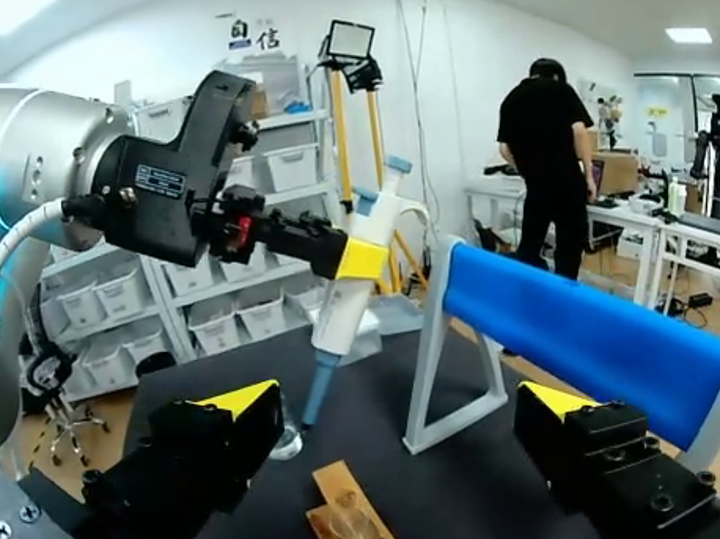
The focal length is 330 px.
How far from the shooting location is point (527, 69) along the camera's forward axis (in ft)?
8.825

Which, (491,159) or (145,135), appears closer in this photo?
(145,135)

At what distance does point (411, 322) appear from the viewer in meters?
0.633

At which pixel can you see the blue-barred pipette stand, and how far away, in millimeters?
(582, 341), 176 millimeters

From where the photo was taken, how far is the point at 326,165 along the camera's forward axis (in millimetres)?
2121

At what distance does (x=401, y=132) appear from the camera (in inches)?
95.22

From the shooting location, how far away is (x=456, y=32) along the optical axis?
7.646 feet

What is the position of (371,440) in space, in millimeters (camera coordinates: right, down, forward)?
(11, 237, 416)

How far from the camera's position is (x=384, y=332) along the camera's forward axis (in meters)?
0.614

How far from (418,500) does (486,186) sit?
2210 millimetres

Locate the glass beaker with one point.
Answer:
(285, 445)

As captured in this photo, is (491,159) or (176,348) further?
(491,159)

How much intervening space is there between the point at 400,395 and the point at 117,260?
2.121 m

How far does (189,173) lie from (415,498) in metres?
0.385

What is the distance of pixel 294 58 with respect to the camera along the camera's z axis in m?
1.987

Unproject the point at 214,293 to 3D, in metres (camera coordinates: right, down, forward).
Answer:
(-0.838, 0.132, 1.773)

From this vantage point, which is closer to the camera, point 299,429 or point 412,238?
point 299,429

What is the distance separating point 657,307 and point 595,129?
289.5 cm

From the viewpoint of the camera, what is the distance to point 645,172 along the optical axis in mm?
2484
